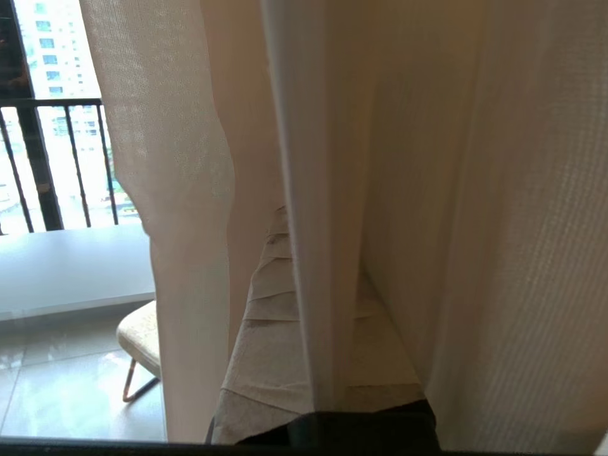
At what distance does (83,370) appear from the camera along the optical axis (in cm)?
170.0

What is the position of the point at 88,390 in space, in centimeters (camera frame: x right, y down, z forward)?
(-89.6, 68.0, 161.7)

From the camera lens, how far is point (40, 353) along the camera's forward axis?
1747 millimetres

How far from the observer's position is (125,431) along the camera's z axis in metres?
1.48

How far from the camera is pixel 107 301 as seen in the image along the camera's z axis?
1978 millimetres

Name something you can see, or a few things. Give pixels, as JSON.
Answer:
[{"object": "curtains", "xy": [182, 221]}]

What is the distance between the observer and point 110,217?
1.88 meters

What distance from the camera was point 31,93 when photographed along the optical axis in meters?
1.58

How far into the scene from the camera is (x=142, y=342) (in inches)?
53.58

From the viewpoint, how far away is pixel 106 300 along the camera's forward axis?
1.97 meters

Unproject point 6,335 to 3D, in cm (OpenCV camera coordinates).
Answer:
(-141.6, 51.3, 181.6)
